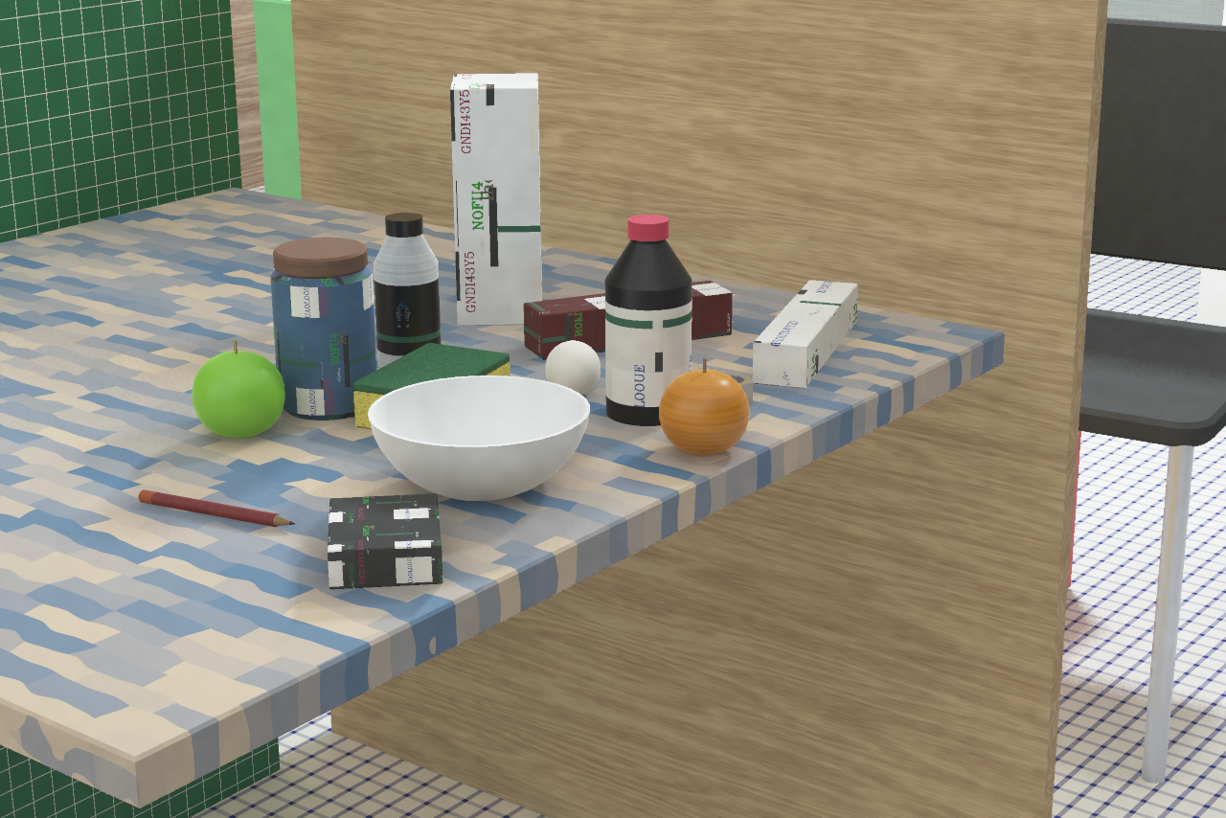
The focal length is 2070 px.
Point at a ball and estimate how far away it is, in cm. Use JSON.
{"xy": [573, 366], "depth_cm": 157.7}
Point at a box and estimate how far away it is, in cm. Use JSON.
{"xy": [384, 541], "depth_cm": 125.9}
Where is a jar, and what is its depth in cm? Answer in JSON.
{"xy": [323, 324], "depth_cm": 152.2}
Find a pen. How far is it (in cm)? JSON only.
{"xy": [213, 509], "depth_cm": 136.5}
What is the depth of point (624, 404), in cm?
153.5
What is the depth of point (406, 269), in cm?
163.2
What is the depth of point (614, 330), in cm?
152.3
